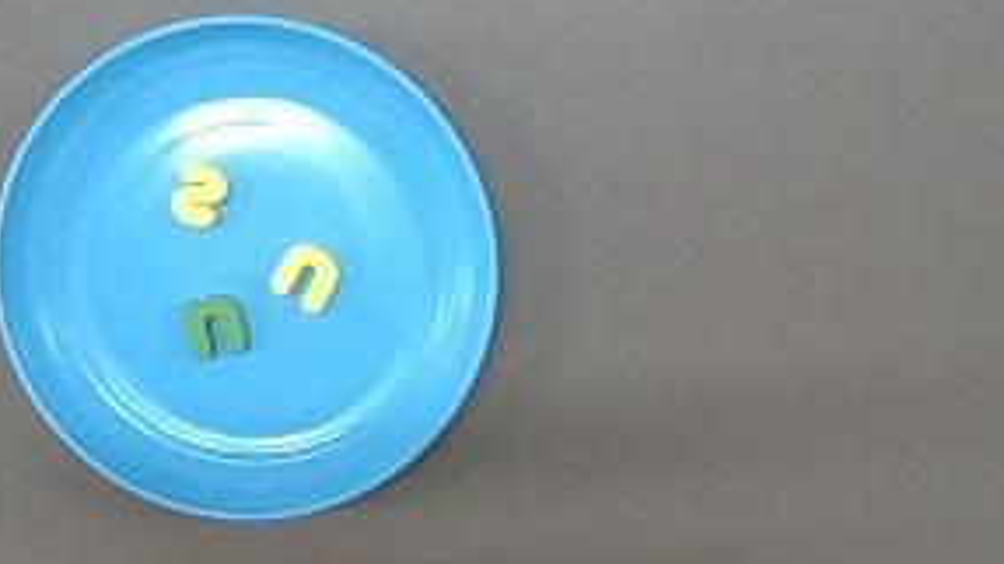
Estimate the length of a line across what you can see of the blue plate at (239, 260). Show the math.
True size ≈ 19.6 cm
Edge pixels: (243, 15), (243, 516)
Size in the image = 516 - 15 = 501 px
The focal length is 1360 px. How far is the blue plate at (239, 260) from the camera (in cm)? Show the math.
Distance from the camera = focal length · true size / size in the image = 1360 · 19.6 / 501 = 53.2 cm
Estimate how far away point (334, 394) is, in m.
0.55
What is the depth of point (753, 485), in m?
0.56
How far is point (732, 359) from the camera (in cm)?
55.6
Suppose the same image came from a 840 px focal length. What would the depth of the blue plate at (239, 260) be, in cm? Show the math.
Distance from the camera = focal length · true size / size in the image = 840 · 19.6 / 501 = 32.9 cm
